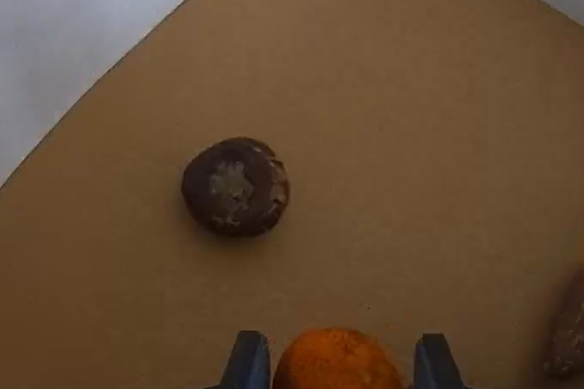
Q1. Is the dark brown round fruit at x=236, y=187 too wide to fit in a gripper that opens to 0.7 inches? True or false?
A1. True

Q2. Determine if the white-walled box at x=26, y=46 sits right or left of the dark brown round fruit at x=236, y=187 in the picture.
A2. Left

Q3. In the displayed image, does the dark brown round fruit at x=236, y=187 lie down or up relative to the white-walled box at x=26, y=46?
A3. Down

